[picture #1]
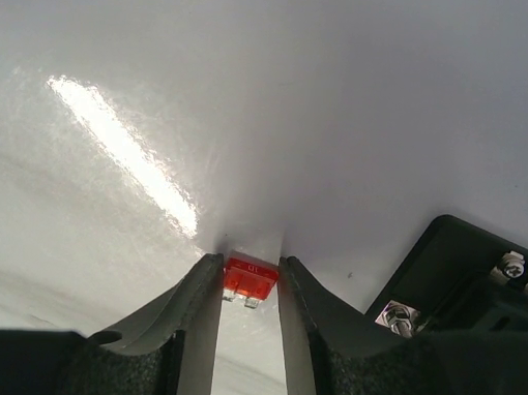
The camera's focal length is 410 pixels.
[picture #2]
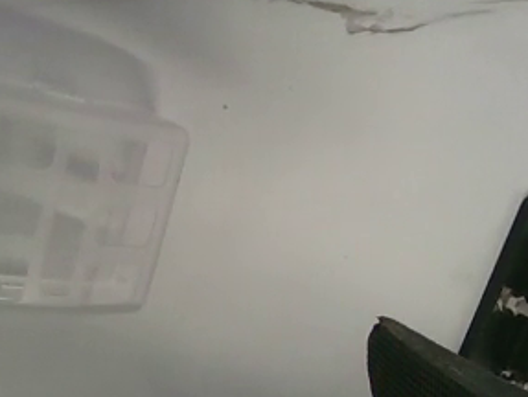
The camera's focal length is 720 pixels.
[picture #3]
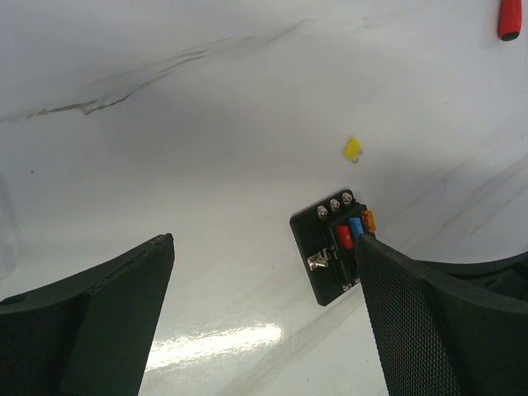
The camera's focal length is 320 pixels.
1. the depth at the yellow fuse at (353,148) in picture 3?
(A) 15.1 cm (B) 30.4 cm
B
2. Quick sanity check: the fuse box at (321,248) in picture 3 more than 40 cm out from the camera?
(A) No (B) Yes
A
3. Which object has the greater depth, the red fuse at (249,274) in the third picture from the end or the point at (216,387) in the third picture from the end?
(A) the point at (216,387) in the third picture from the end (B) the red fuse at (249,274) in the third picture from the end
A
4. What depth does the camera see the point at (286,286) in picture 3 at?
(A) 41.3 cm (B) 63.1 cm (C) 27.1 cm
C
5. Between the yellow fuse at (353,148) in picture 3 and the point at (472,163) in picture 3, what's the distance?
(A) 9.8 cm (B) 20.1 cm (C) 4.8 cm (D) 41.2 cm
B
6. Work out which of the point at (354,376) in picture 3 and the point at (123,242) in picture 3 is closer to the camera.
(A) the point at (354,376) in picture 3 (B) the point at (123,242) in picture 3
B
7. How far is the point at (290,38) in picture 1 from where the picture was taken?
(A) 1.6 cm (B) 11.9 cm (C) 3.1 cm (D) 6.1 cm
B
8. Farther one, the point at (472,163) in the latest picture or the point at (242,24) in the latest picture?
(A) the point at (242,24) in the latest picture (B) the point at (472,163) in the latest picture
B
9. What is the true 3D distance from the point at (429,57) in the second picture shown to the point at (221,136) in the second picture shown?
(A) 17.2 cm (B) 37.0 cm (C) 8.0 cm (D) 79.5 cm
C
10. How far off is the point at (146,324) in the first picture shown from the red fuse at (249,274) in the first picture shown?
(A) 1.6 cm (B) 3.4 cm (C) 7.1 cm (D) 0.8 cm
C
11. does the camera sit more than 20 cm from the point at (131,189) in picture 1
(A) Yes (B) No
B
